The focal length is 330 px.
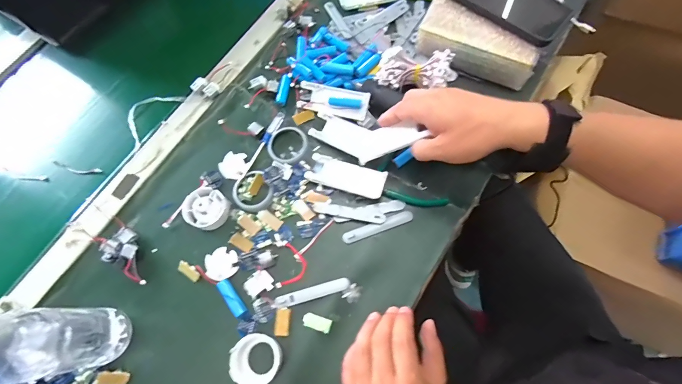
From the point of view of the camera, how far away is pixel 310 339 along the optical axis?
400 mm

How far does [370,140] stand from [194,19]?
0.420 meters

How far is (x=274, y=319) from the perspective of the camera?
0.407m

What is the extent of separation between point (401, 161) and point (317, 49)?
22.0 centimetres

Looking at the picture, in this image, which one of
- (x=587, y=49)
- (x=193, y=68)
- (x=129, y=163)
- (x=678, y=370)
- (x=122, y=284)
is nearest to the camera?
(x=678, y=370)

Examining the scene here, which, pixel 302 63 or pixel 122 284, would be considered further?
pixel 302 63

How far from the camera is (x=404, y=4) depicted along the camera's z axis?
537 millimetres

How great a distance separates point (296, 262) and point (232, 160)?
0.173 m

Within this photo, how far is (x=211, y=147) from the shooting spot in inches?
19.56

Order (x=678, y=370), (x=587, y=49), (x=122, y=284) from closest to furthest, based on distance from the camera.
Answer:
(x=678, y=370) < (x=122, y=284) < (x=587, y=49)

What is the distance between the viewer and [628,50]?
97.9 centimetres

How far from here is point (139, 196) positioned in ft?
1.542

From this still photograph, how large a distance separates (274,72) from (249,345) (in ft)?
1.292

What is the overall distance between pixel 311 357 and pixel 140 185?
0.337 meters

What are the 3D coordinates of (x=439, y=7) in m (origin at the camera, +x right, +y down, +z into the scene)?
(0.145, -0.272, 0.487)

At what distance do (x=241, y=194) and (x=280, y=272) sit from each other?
12.2cm

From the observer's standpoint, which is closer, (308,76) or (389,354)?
(389,354)

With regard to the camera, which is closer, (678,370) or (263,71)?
(678,370)

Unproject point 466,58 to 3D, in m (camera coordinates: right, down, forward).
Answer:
(0.182, -0.195, 0.481)

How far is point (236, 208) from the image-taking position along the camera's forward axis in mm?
456

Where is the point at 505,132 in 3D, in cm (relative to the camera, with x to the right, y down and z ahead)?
(16.2, -5.9, 32.5)

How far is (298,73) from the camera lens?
509mm

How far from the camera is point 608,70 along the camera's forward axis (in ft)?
3.566
